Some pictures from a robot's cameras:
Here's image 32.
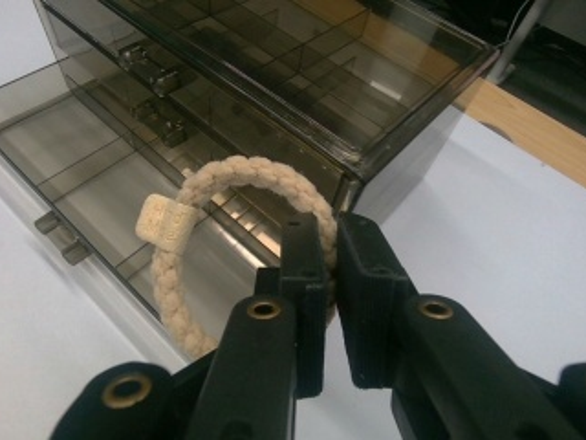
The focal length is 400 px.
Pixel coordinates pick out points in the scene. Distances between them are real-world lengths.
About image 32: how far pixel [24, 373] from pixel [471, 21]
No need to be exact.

79 inches.

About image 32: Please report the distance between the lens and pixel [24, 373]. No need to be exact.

7 inches.

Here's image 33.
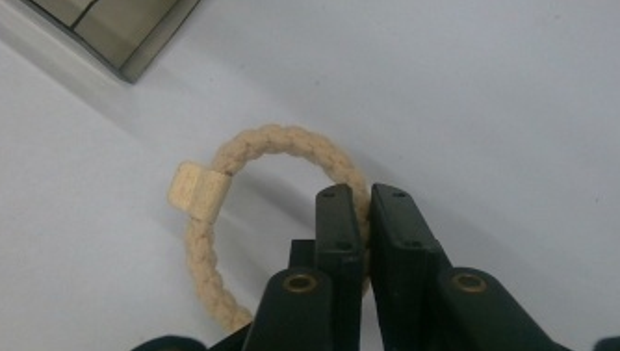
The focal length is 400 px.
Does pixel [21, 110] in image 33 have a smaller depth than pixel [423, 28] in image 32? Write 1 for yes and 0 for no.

1

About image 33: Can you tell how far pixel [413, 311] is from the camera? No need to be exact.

3 inches.

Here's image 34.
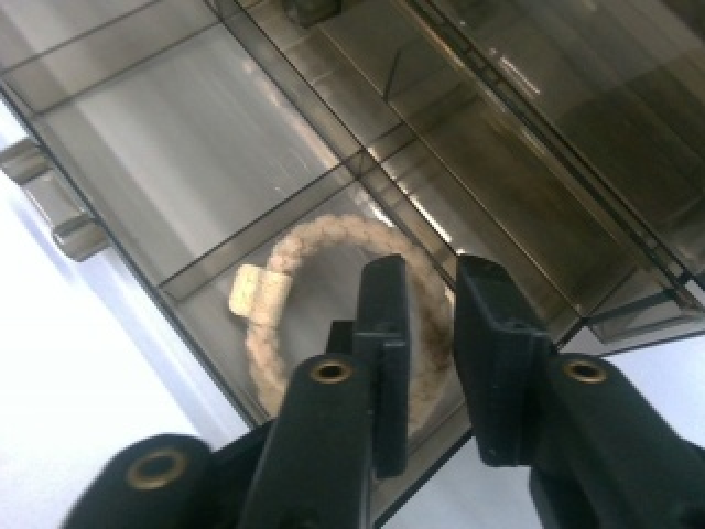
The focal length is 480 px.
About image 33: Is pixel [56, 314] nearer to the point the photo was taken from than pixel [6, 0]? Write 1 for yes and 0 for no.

1

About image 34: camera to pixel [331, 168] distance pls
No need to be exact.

6 inches.

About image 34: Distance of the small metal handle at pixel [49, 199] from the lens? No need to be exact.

5 inches.

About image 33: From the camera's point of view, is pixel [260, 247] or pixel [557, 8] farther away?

Pixel [557, 8].

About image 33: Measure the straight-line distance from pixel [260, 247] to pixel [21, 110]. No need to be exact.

4 inches.

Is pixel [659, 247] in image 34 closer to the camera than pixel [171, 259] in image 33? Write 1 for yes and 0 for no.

1

